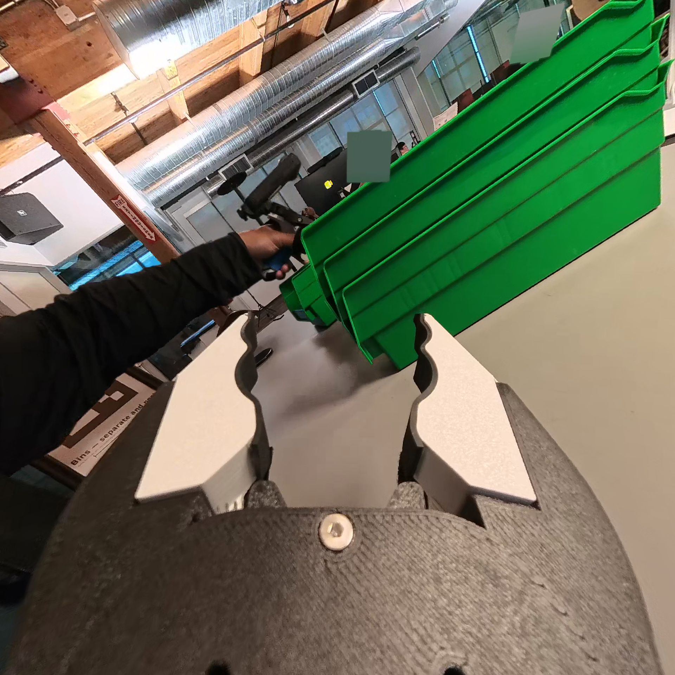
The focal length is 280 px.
Of the surface at (60, 198) and the surface at (199, 477), which one is farther from the camera?
The surface at (60, 198)
Which is closer to the camera if you compare the surface at (171, 179) and the surface at (593, 339)?
The surface at (593, 339)
Which is closer to the camera if you compare the surface at (271, 426) and the surface at (215, 290)?
The surface at (271, 426)
How far does the surface at (525, 156) lie from the point of view of this shot?
208 mm
